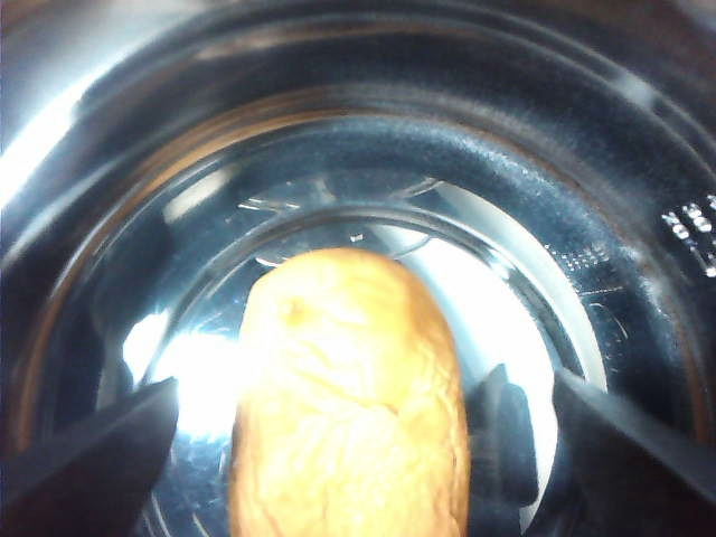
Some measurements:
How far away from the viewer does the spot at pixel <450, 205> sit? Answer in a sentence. It's roughly 0.161 m from the lens.
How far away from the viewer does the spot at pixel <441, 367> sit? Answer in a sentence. It's roughly 0.101 m from the lens.
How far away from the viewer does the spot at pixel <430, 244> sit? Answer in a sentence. It's roughly 0.172 m from the lens.
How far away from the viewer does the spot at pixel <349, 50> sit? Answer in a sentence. It's roughly 0.126 m from the lens.
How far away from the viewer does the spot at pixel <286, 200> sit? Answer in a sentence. It's roughly 0.162 m from the lens.
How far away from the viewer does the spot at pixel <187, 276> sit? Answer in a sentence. It's roughly 0.158 m from the lens.
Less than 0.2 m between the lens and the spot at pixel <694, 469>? Yes
